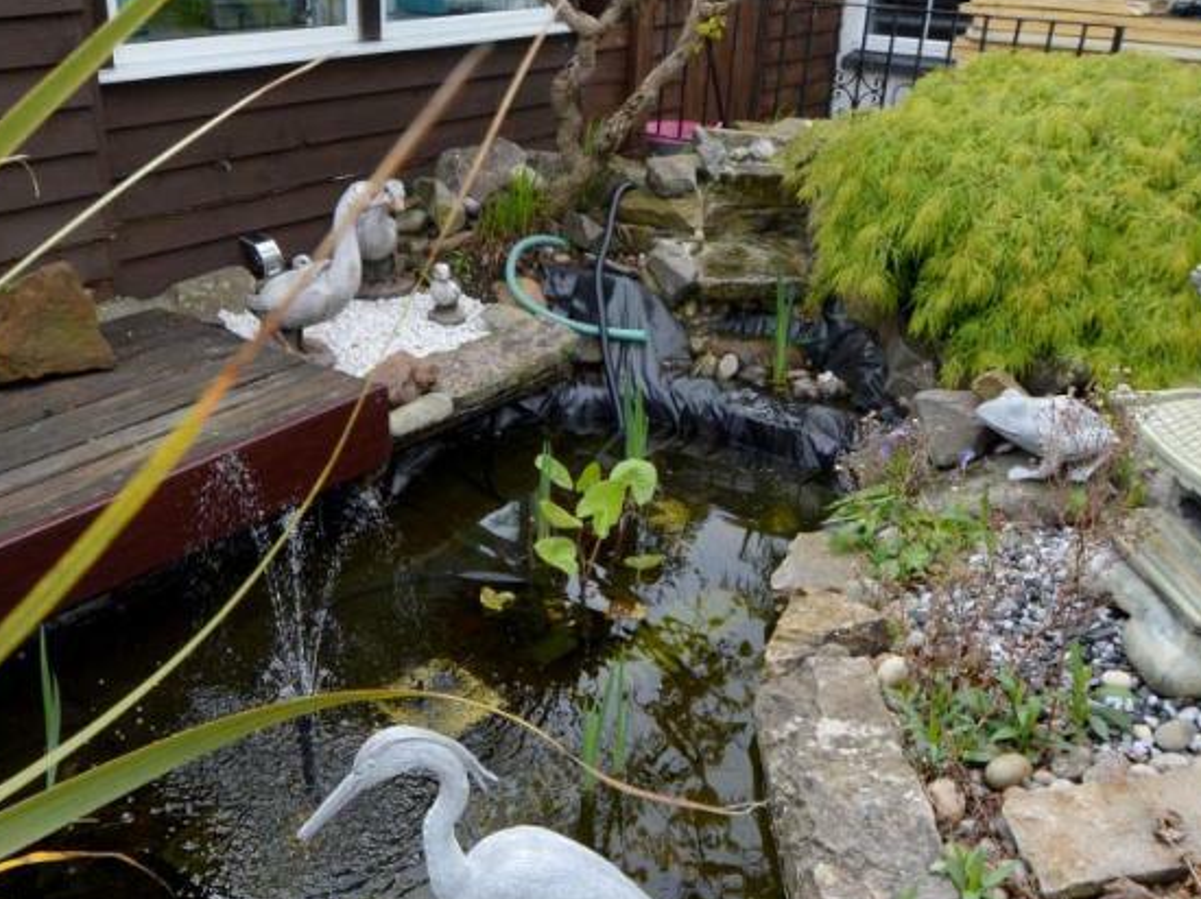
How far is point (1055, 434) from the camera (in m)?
3.389
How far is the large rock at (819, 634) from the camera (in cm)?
303.7
